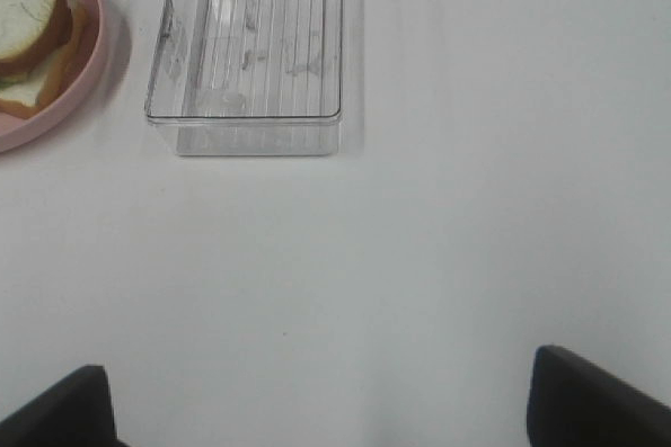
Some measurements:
Q1. Must the jaws be moved left so they line up with the plate at column 28, row 130? Return a boolean.
A1. True

Q2. By how much should the gripper move forward to bring its tips level with the plate at column 28, row 130 in m?
A2. 0.317

Q3. How much up-down offset separates the plate at column 28, row 130 from the TCP's approach line in the tool frame in m? Count down as positive.
A3. -0.006

